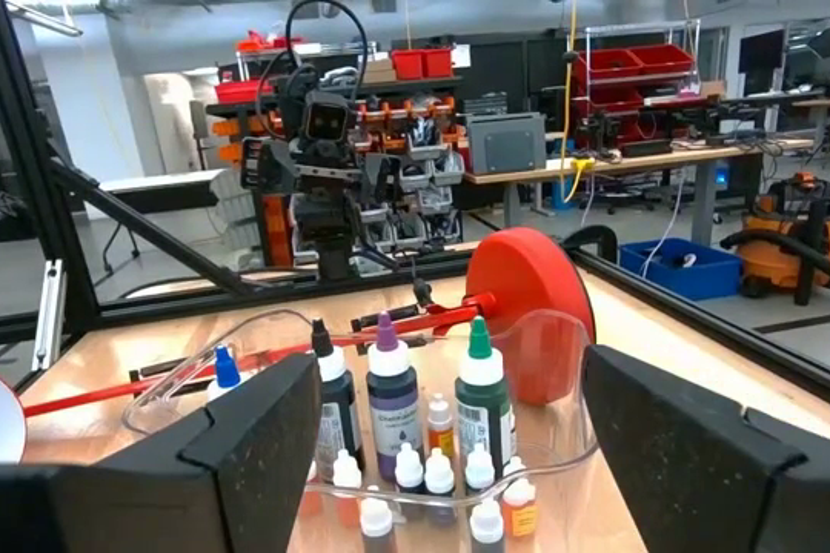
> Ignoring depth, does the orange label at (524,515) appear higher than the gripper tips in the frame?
No
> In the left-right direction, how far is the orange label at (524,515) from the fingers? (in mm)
Right 62 millimetres
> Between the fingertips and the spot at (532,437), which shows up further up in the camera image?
The fingertips
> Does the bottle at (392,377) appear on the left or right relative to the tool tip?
Left
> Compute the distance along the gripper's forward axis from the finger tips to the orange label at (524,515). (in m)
0.133 metres
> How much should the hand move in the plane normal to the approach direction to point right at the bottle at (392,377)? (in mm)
Left 20 millimetres; down 122 millimetres
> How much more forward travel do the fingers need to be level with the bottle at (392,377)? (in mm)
191 millimetres
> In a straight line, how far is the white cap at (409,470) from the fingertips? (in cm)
22.8 centimetres
